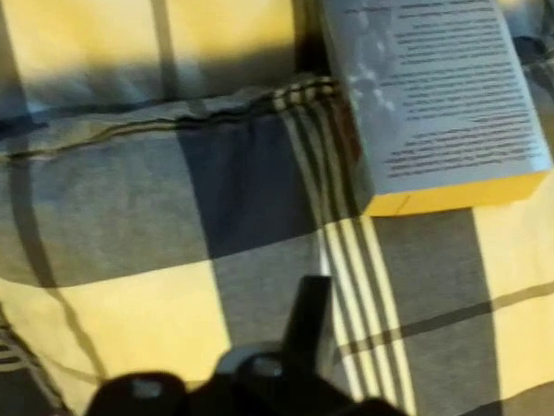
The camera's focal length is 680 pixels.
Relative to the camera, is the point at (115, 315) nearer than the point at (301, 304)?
No.
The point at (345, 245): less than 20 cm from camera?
No.
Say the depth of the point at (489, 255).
38.8 cm.
